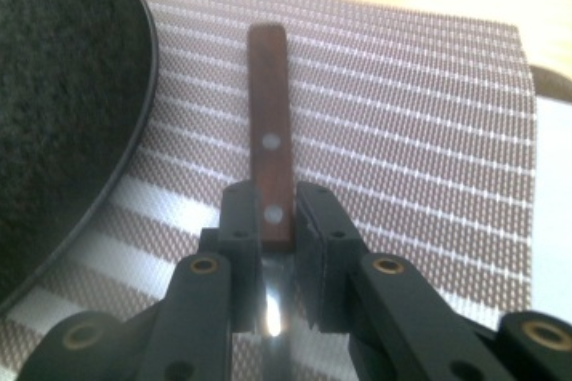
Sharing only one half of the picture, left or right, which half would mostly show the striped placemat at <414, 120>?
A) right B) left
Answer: A
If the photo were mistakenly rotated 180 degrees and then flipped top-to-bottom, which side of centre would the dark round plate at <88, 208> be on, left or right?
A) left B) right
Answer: B
